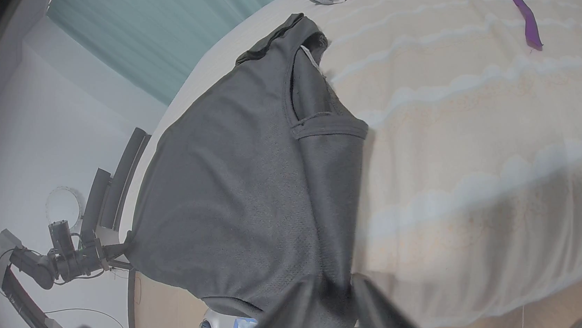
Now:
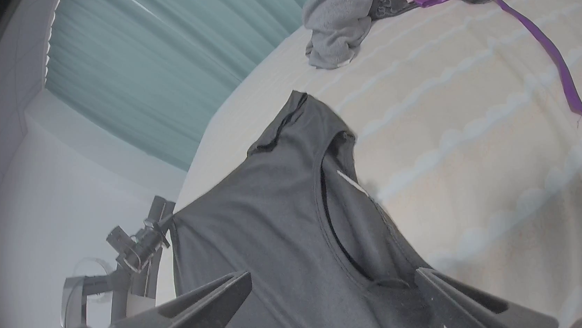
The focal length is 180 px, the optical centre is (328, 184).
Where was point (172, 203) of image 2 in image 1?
[149, 135]
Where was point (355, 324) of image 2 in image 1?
[283, 174]
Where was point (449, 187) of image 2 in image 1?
[391, 69]
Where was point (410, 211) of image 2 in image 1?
[353, 85]
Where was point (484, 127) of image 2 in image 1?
[435, 38]
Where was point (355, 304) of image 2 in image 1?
[287, 156]
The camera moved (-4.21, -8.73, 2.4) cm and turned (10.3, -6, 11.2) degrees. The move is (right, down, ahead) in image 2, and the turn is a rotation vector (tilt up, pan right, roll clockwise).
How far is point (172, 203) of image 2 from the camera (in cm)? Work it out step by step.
In image 1: (149, 135)
Lens distortion: too large to triangulate
Depth ≈ 189.2 cm
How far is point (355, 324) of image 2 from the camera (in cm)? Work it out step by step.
In image 1: (283, 174)
Lens distortion: too large to triangulate
Depth ≈ 12.1 cm
